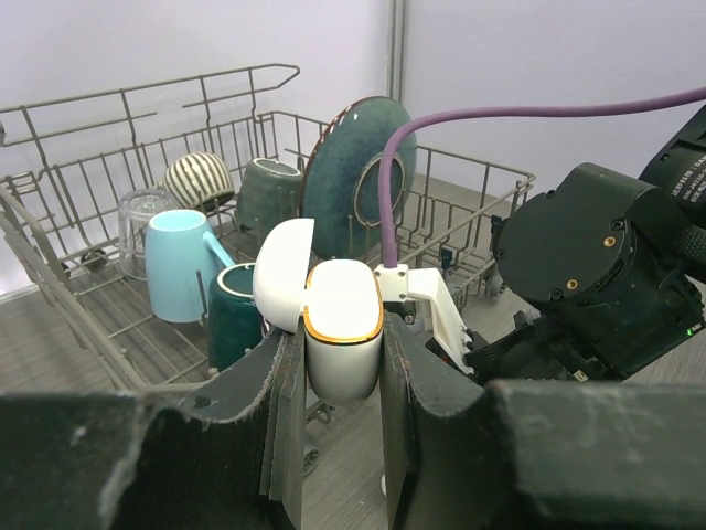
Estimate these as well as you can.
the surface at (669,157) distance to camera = 227 millimetres
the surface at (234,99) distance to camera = 713 millimetres
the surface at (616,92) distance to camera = 672 millimetres
